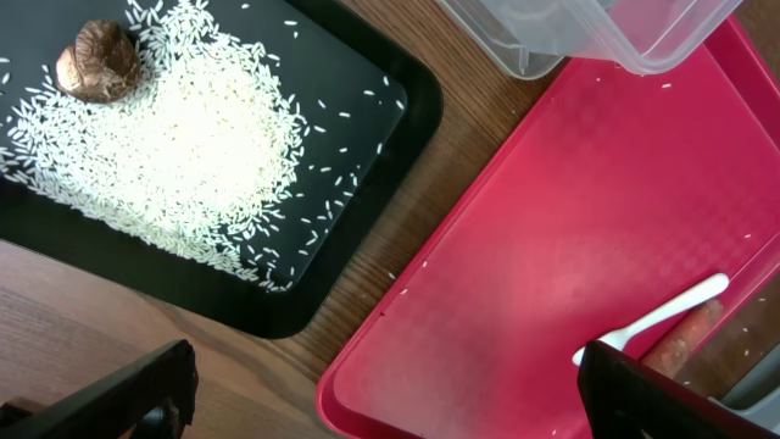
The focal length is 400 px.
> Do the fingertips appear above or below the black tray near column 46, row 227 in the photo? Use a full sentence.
In the photo, the fingertips are below the black tray near column 46, row 227.
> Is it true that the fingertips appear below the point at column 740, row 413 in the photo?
No.
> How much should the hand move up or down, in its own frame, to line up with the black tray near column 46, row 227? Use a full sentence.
In the tool frame, the vertical correction needed to align with the black tray near column 46, row 227 is 2.8 cm down.
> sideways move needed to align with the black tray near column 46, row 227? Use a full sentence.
To be in line with the black tray, the fingertips should slide 19.3 cm left.
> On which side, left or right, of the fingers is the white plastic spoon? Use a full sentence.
To reach the white plastic spoon, the hand has to go right.
